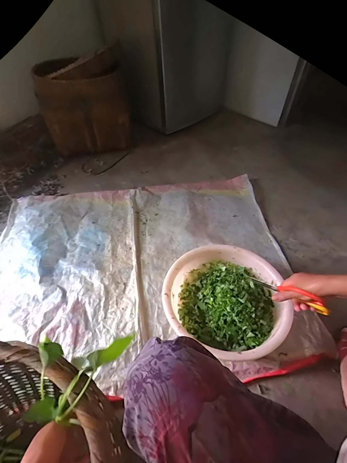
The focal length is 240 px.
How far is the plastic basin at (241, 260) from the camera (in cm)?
74.6
